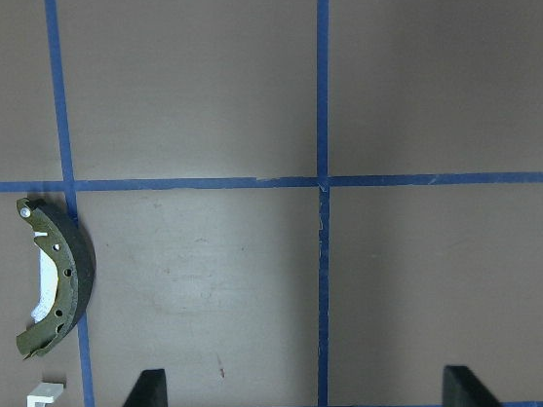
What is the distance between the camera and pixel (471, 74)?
about 0.413 meters
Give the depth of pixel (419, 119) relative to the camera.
about 0.419 meters
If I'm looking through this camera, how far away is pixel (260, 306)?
about 0.447 meters
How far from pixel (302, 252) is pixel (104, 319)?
about 0.209 meters
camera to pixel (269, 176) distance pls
about 0.426 meters
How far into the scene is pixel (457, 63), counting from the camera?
about 0.412 meters
